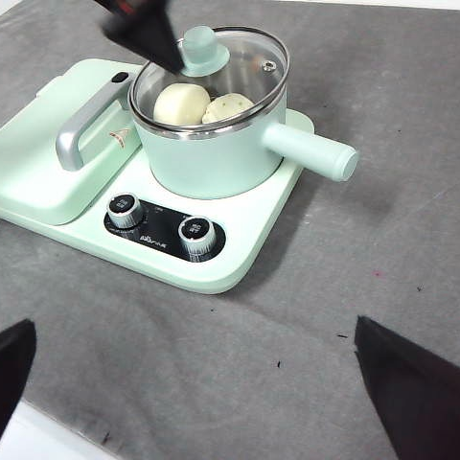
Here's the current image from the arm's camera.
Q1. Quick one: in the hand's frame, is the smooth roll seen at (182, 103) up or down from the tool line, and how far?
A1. Move 3.3 centimetres up.

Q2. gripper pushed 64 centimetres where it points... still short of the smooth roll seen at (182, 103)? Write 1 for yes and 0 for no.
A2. 0

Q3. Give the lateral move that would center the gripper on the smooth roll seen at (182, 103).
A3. It's 1.2 centimetres to the left.

